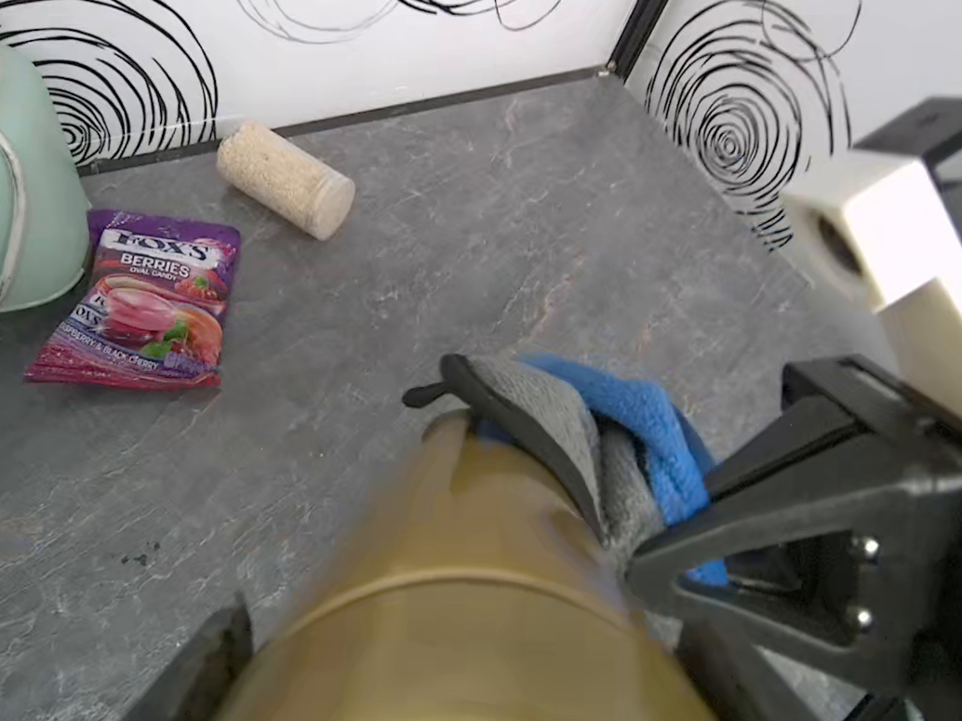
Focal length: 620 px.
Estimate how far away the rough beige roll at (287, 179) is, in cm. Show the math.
Actual size ≈ 13.3 cm
Edges: (225, 140), (345, 216)
Size in the image = √((345 - 225)² + (216 - 140)²) = 142 px
Depth = focal length × actual size / size in the image = 620 × 13.3 / 142 = 58.1 cm
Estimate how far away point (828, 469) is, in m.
0.173
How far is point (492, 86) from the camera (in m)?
0.880
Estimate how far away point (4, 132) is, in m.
0.413
